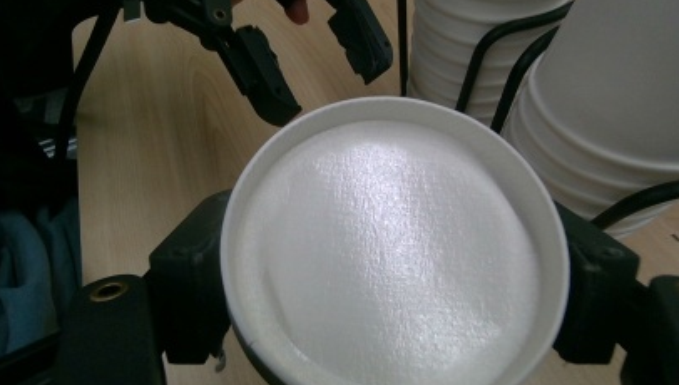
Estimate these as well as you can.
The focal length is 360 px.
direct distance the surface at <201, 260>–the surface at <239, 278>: 0.9 cm
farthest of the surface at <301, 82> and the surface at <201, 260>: The surface at <301, 82>
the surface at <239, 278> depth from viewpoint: 7.4 cm
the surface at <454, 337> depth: 7.0 cm
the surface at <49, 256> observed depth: 28.2 cm
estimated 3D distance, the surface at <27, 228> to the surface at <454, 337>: 34.0 cm
